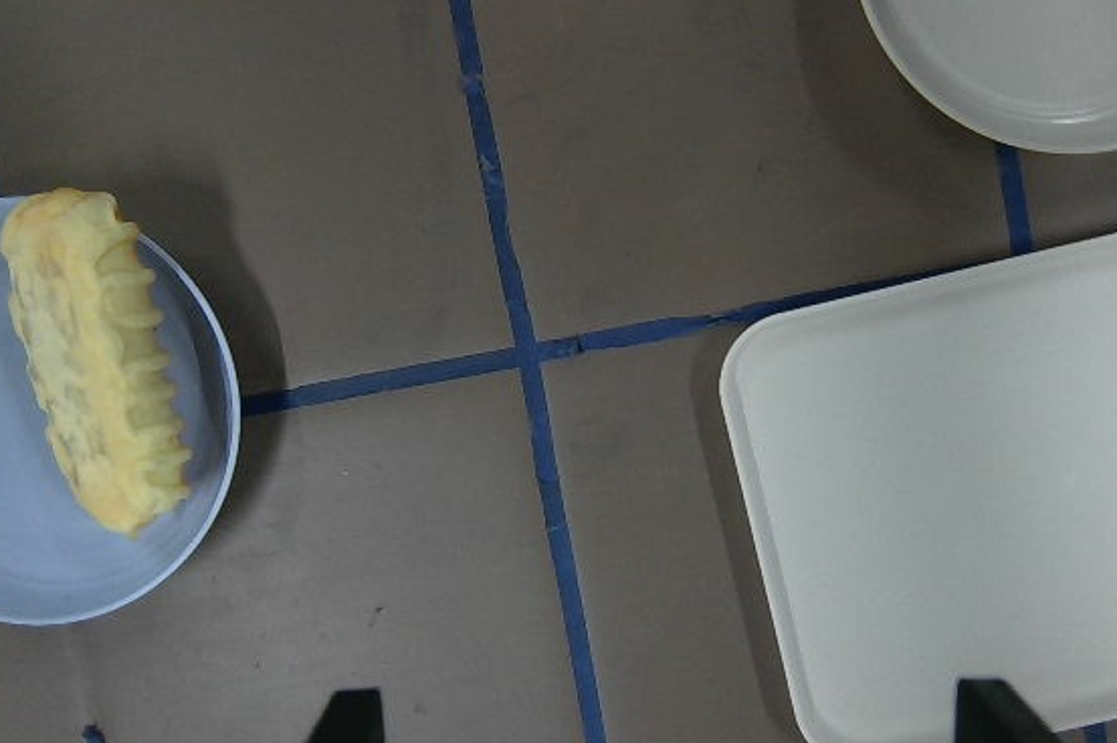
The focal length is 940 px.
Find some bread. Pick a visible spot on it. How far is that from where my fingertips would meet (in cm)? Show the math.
Where the fingertips would meet: at (663, 703), depth ≈ 16.0 cm
Bread: at (85, 313), depth ≈ 39.3 cm
Ahead = object depth - fingertip depth = 39.3 - 16.0 = 23.3 cm
Right of the fingertips ≈ -22.4 cm
Down from the fingertips ≈ -7.9 cm
Distance = sqrt(ahead^2 + right^2 + down^2) = sqrt(23.3^2 + (-22.4)^2 + (-7.9)^2) = 33.3 cm
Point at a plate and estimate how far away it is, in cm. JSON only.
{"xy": [27, 556], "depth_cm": 46.1}
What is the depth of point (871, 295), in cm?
43.8
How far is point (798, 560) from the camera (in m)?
0.449
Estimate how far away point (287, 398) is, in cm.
45.6
